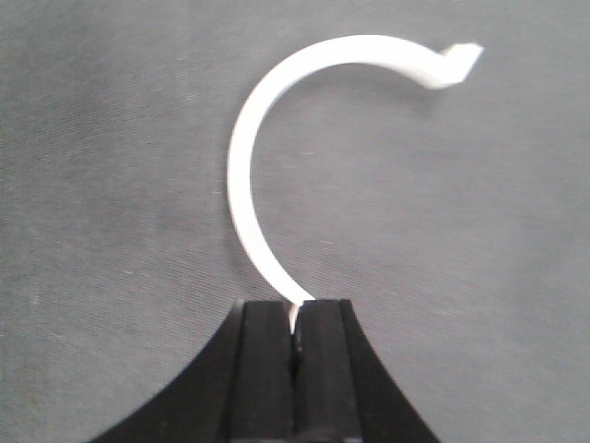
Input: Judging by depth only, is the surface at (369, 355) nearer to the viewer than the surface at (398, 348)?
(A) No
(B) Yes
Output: B
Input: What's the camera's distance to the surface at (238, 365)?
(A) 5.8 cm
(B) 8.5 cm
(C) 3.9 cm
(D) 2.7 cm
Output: B
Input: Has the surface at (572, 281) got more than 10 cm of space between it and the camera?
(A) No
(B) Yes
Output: B
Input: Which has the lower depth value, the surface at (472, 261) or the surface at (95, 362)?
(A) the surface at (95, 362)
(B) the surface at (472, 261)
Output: A
